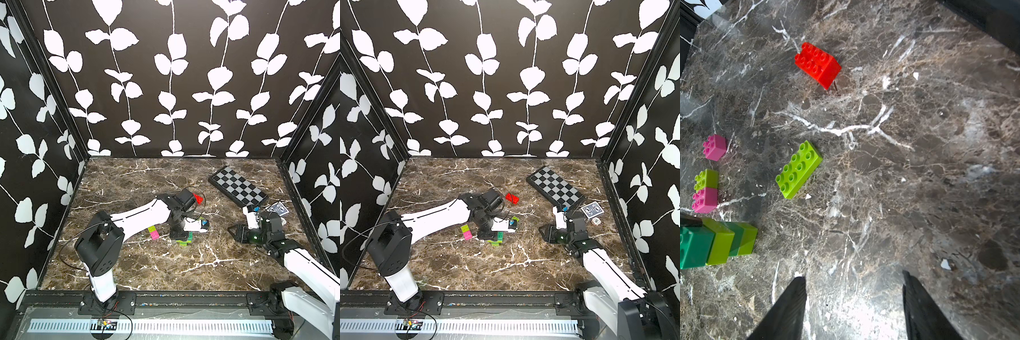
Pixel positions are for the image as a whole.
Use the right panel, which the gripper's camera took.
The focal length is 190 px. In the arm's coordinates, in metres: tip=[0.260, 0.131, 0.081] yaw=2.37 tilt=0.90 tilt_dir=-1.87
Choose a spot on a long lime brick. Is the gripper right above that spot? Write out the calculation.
Long lime brick: pixel (798, 169)
Where the gripper would land: (898, 267)
Error right in the image ≈ -0.108 m
Error up in the image ≈ 0.091 m
Image right, in the arm's axes = (cos(yaw), sin(yaw)) = (cos(2.37), sin(2.37)) = (-0.717, 0.697)
Image up, in the arm's axes = (-sin(yaw), cos(yaw)) = (-0.697, -0.717)
Move = error right × image right + error up × image up = -0.108 × (-0.717, 0.697) + 0.091 × (-0.697, -0.717) = (0.014, -0.141) m
Target = tip + move = (0.260, 0.131) + (0.014, -0.141) = (0.274, -0.010) m
Distance to move = √(0.014² + (-0.141)²) = 0.142 m
Lined up (within 0.02 m)? 0.142 ≥ 0.02, so no
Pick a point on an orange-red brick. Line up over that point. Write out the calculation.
Orange-red brick: pixel (817, 65)
Where the gripper would land: (898, 267)
Error right in the image ≈ -0.080 m
Error up in the image ≈ 0.210 m
Image right, in the arm's axes = (cos(yaw), sin(yaw)) = (cos(2.37), sin(2.37)) = (-0.717, 0.697)
Image up, in the arm's axes = (-sin(yaw), cos(yaw)) = (-0.697, -0.717)
Move = error right × image right + error up × image up = -0.080 × (-0.717, 0.697) + 0.210 × (-0.697, -0.717) = (-0.089, -0.206) m
Target = tip + move = (0.260, 0.131) + (-0.089, -0.206) = (0.171, -0.075) m
Distance to move = √((-0.089)² + (-0.206)²) = 0.224 m
Lined up before the move (within 0.02 m)? 0.224 ≥ 0.02, so no
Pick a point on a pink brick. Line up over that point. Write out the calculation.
Pink brick: pixel (715, 147)
Where the gripper would land: (898, 267)
Error right in the image ≈ -0.307 m
Error up in the image ≈ 0.159 m
Image right, in the arm's axes = (cos(yaw), sin(yaw)) = (cos(2.37), sin(2.37)) = (-0.717, 0.697)
Image up, in the arm's axes = (-sin(yaw), cos(yaw)) = (-0.697, -0.717)
Move = error right × image right + error up × image up = -0.307 × (-0.717, 0.697) + 0.159 × (-0.697, -0.717) = (0.109, -0.328) m
Target = tip + move = (0.260, 0.131) + (0.109, -0.328) = (0.369, -0.197) m
Distance to move = √(0.109² + (-0.328)²) = 0.346 m
Lined up before the move (within 0.02 m)? 0.346 ≥ 0.02, so no
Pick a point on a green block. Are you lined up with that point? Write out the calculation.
Green block: pixel (708, 244)
Where the gripper would land: (898, 267)
Error right in the image ≈ -0.174 m
Error up in the image ≈ 0.013 m
Image right, in the arm's axes = (cos(yaw), sin(yaw)) = (cos(2.37), sin(2.37)) = (-0.717, 0.697)
Image up, in the arm's axes = (-sin(yaw), cos(yaw)) = (-0.697, -0.717)
Move = error right × image right + error up × image up = -0.174 × (-0.717, 0.697) + 0.013 × (-0.697, -0.717) = (0.116, -0.131) m
Target = tip + move = (0.260, 0.131) + (0.116, -0.131) = (0.376, 0.000) m
Distance to move = √(0.116² + (-0.131)²) = 0.175 m
Lined up (within 0.02 m)? 0.175 ≥ 0.02, so no
